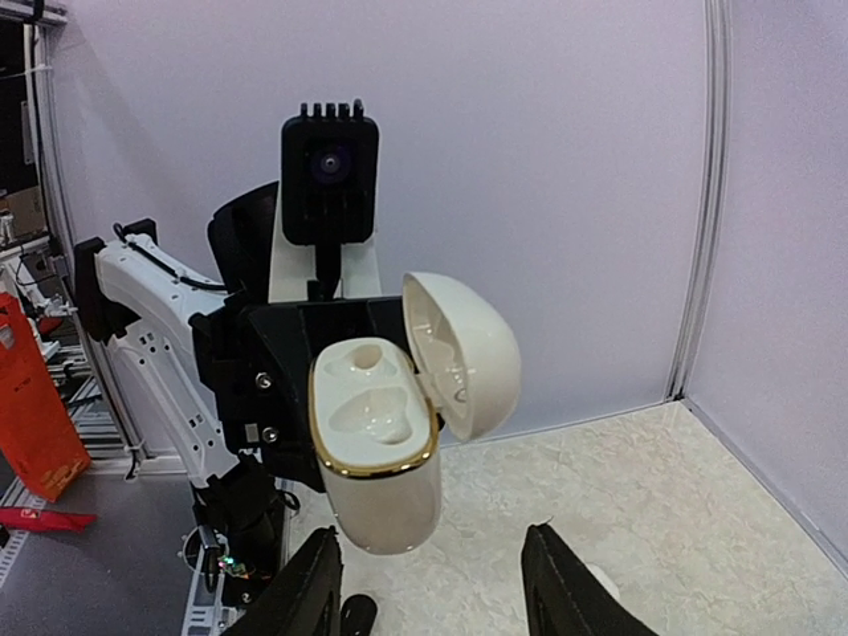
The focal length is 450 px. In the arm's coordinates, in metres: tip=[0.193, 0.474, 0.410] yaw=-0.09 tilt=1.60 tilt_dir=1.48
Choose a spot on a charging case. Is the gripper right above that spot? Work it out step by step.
Charging case: pixel (375, 407)
Spot straight below the gripper: (431, 548)
Error right in the image ≈ -0.008 m
Error up in the image ≈ 0.004 m
Image right, in the arm's axes = (cos(yaw), sin(yaw)) = (cos(-0.09), sin(-0.09)) = (0.996, -0.090)
Image up, in the arm's axes = (-sin(yaw), cos(yaw)) = (0.090, 0.996)
Move = error right × image right + error up × image up = -0.008 × (0.996, -0.090) + 0.004 × (0.090, 0.996) = (-0.008, 0.005) m
New position = tip + move = (0.193, 0.474) + (-0.008, 0.005) = (0.185, 0.479) m
Length of the move = √((-0.008)² + 0.005²) = 0.009 m
Lined up (within 0.02 m)? 0.009 < 0.02, so yes
